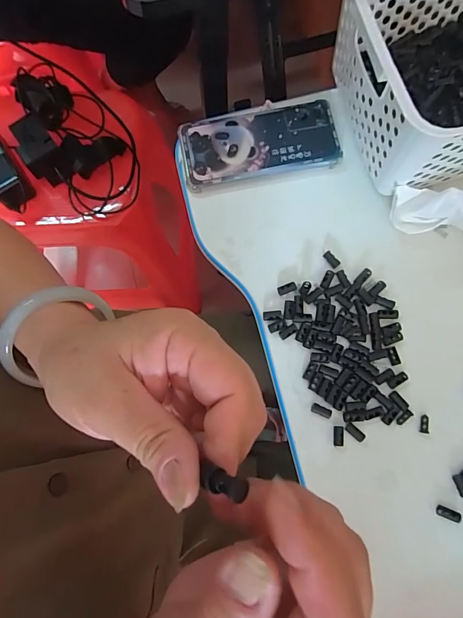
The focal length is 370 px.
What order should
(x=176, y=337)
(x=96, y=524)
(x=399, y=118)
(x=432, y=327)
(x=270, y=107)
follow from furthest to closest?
(x=270, y=107)
(x=432, y=327)
(x=399, y=118)
(x=96, y=524)
(x=176, y=337)

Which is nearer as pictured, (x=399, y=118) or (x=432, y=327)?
(x=399, y=118)

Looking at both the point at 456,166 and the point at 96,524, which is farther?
the point at 456,166

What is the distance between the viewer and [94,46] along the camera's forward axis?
712 mm

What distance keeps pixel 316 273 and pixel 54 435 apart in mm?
276

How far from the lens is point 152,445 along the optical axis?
0.135 meters

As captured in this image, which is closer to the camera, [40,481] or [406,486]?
[40,481]

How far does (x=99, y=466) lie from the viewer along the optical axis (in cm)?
24.9

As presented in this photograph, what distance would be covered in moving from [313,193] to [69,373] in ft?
1.100

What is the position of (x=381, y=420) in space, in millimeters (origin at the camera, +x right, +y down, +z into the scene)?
(140, 106, 343)

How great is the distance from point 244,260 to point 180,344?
24.9 cm

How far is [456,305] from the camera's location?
37.4cm

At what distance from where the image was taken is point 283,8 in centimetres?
47.7

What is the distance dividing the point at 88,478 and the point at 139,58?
80.2 centimetres

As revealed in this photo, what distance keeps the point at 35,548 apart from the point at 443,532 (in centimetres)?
32.8

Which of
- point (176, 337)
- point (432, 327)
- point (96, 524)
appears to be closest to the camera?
point (176, 337)

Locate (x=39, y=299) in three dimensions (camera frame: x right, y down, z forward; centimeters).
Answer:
(-11.1, -0.5, 21.0)

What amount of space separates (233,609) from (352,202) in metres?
0.379

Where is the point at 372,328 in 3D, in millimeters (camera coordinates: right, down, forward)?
(137, 20, 364)

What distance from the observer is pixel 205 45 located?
51.0 cm

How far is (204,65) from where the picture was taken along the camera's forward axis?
1.719ft

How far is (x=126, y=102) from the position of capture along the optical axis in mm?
682

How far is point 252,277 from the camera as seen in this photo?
1.251 feet
